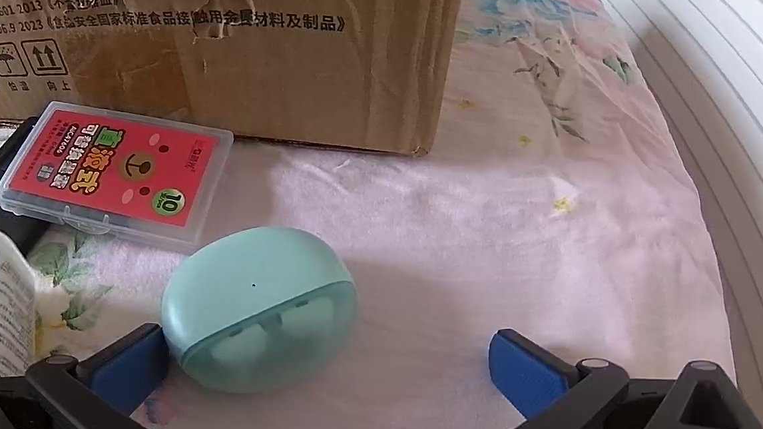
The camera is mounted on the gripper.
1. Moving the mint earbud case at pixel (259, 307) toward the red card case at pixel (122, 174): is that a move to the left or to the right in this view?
left
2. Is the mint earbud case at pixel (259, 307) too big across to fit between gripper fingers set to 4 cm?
Yep
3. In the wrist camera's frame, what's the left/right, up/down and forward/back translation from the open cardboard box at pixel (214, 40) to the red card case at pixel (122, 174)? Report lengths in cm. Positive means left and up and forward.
(+3.8, -4.5, +1.2)
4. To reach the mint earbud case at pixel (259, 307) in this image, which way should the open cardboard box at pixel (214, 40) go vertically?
down
